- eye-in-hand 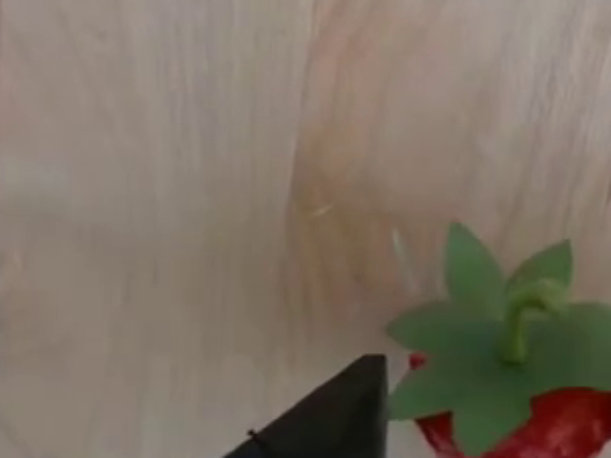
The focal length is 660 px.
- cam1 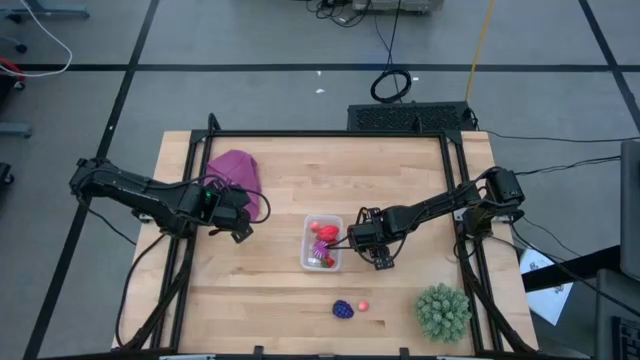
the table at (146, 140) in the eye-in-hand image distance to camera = 11.5 cm.
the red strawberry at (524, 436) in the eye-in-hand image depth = 8.6 cm.
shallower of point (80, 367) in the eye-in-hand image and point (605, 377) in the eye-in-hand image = Point (605, 377) in the eye-in-hand image.
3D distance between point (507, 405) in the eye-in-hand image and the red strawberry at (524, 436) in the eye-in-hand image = 0.5 cm.
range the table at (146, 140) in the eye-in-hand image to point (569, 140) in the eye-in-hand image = 7.0 cm.
